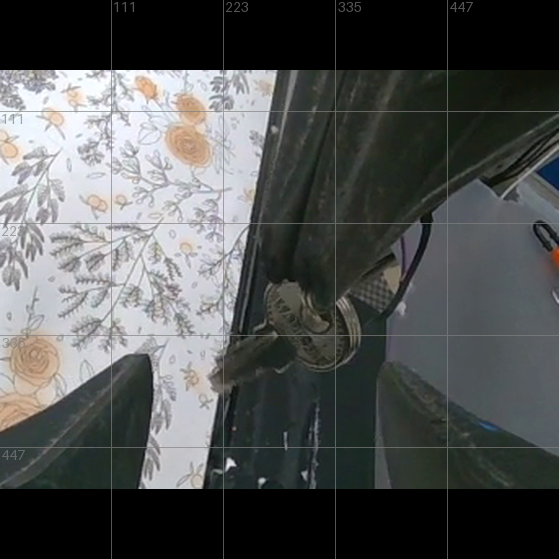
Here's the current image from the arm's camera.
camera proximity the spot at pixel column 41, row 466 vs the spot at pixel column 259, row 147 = The spot at pixel column 41, row 466
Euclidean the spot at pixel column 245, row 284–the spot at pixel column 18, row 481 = 389 mm
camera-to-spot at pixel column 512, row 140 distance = 123 mm
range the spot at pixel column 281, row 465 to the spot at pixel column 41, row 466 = 344 mm
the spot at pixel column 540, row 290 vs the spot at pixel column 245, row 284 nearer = The spot at pixel column 245, row 284
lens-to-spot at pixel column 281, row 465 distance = 410 mm
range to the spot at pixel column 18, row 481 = 75 mm
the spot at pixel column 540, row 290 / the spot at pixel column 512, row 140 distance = 667 mm
